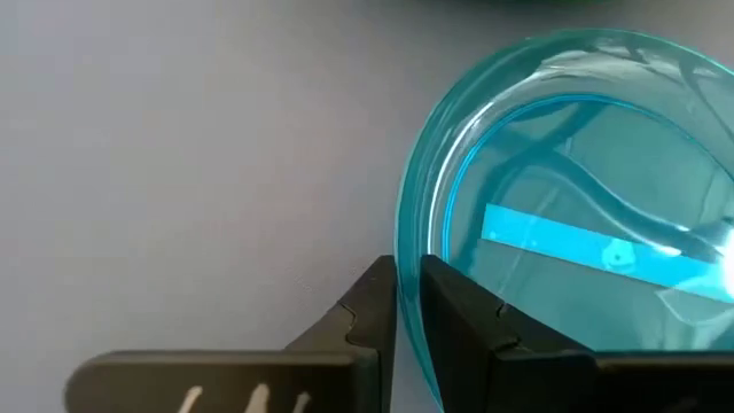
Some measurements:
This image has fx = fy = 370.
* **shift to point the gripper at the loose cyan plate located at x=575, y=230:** 6.1 centimeters to the right; 0.5 centimeters up
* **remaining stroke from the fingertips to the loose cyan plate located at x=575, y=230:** 2.2 centimeters
